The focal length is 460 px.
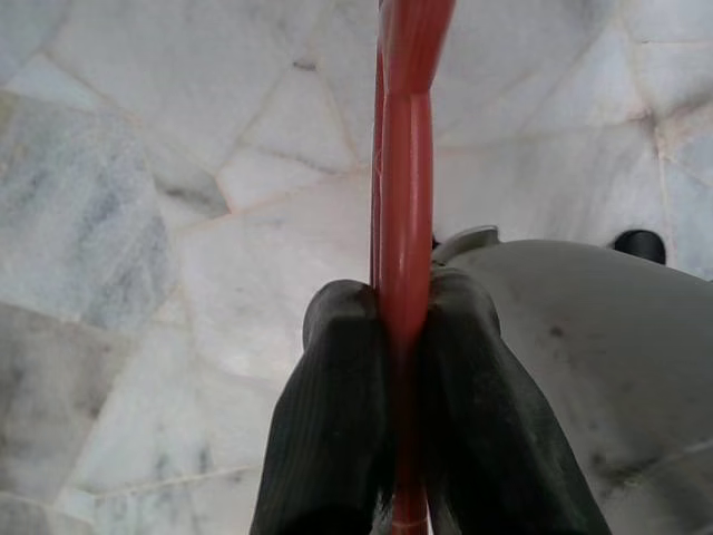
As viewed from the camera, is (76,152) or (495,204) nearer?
(495,204)

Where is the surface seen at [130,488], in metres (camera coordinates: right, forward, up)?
(-0.363, 0.714, -0.350)

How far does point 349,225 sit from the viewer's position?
0.623m

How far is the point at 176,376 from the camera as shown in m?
0.692

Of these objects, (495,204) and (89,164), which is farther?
(89,164)

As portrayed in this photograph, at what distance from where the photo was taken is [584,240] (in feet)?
1.937

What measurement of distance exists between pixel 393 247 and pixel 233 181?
0.614m

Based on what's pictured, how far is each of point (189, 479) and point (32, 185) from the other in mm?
517

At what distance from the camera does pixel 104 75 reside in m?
0.664

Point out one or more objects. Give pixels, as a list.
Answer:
- red hanger [407, 190]

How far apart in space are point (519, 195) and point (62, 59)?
688 mm

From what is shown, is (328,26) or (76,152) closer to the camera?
(328,26)

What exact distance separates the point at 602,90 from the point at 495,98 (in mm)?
136

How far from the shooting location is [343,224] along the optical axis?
0.624 meters

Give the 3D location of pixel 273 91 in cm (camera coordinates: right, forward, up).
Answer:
(-11.9, 61.6, 23.9)

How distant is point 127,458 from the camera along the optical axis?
71.2 centimetres

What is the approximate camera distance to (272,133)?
62.7cm

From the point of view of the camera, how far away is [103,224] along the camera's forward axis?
0.692m
